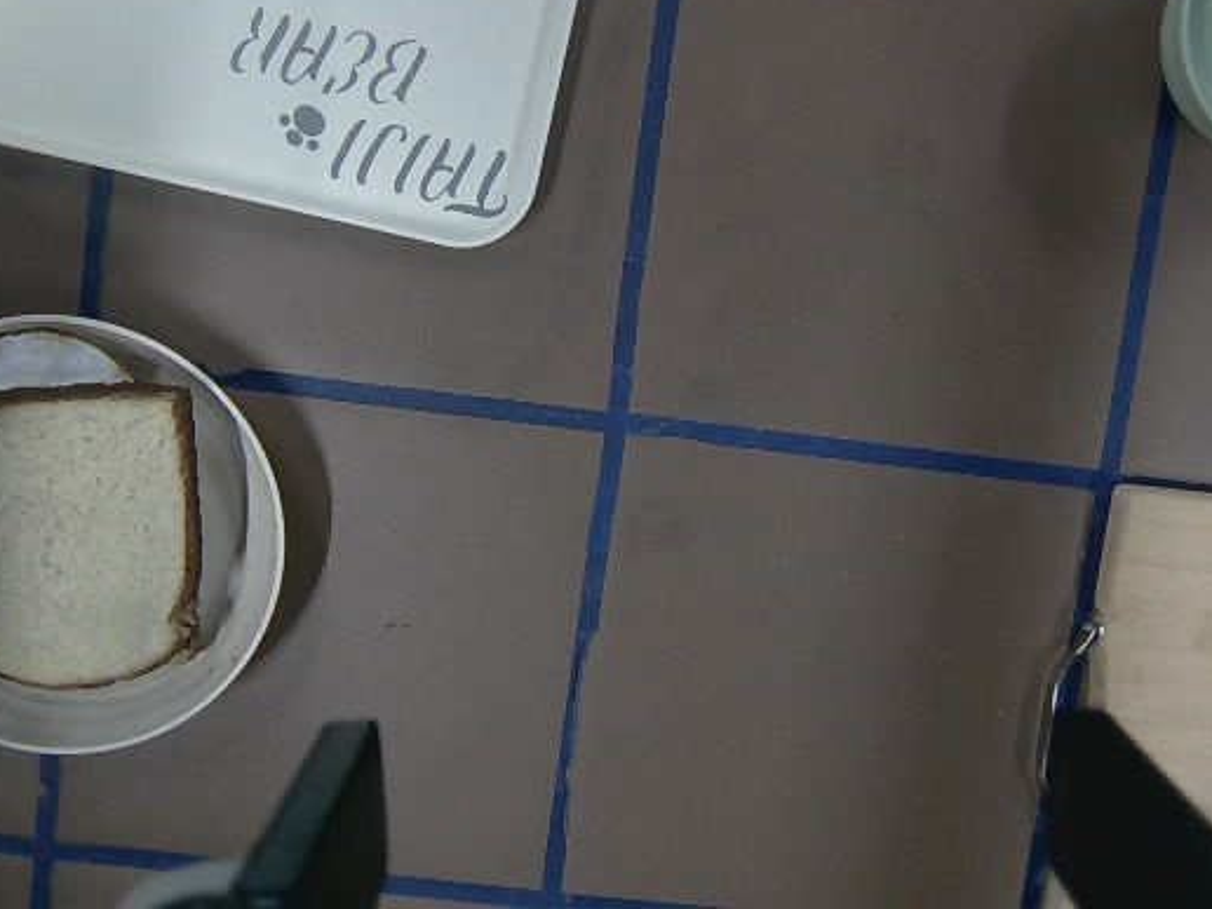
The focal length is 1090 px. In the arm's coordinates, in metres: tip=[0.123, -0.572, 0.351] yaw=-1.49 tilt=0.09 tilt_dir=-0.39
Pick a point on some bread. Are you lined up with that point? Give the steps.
Bread: pixel (66, 496)
Spot straight below the gripper: (626, 442)
Gap right in the picture ≈ -0.247 m
Gap up in the picture ≈ -0.014 m
Picture right, in the arm's axes = (cos(yaw), sin(yaw)) = (cos(-1.49), sin(-1.49)) = (0.081, -0.997)
Picture up, in the arm's axes = (-sin(yaw), cos(yaw)) = (0.997, 0.081)
Move = gap right · picture right + gap up · picture up = -0.247 · (0.081, -0.997) + (-0.014) · (0.997, 0.081) = (-0.034, 0.245) m
New position = tip + move = (0.123, -0.572) + (-0.034, 0.245) = (0.089, -0.327) m
Length of the move = √((-0.034)² + 0.245²) = 0.247 m
Lined up (within 0.02 m)? 0.247 ≥ 0.02, so no
